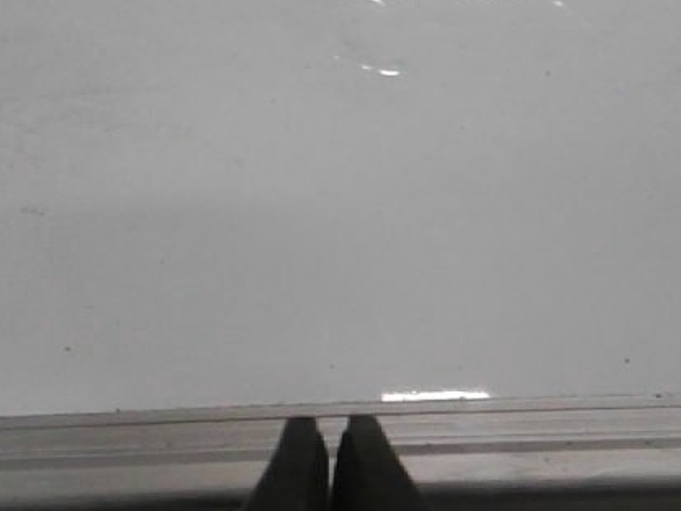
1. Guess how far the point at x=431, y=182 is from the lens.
0.179 meters.
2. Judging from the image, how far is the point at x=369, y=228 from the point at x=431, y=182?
0.017 meters.
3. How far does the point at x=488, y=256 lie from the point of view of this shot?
0.177 meters.
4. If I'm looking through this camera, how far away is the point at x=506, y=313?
0.175 meters.
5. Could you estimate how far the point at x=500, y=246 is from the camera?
0.177 meters.
